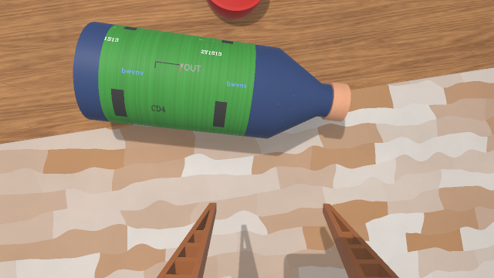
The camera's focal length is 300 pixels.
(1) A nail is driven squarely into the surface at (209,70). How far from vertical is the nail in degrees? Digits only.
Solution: 2
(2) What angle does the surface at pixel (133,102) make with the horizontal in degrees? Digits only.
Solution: 42
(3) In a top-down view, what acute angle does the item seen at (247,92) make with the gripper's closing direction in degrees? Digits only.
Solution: 5
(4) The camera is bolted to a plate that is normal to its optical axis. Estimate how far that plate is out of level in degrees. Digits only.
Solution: 9
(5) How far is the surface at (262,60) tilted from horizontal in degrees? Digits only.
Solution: 24
